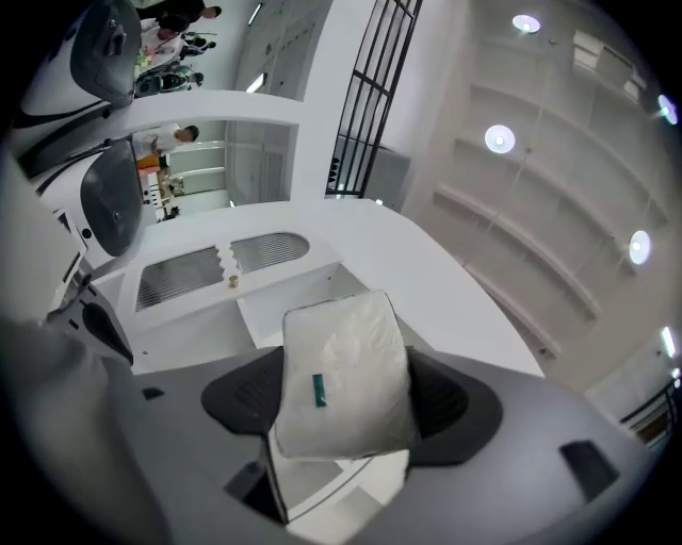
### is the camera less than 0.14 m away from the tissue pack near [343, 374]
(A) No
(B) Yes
(B)

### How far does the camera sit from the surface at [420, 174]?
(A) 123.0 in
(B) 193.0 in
(A)

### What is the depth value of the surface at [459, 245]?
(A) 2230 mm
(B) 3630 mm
(B)

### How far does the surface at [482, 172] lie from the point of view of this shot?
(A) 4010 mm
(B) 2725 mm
(B)

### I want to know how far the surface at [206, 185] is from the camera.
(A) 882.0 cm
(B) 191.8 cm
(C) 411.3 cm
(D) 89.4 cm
(C)

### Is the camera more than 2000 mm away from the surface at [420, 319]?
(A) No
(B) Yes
(A)

